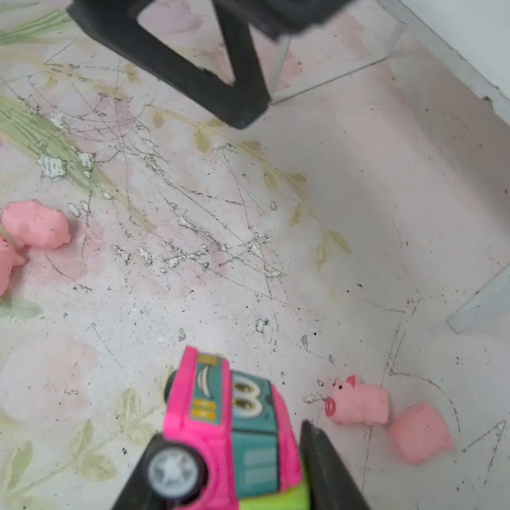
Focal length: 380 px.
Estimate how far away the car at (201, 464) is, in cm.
7.5
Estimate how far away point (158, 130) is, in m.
0.386
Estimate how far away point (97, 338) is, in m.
0.284
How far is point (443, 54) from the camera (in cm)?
25.3
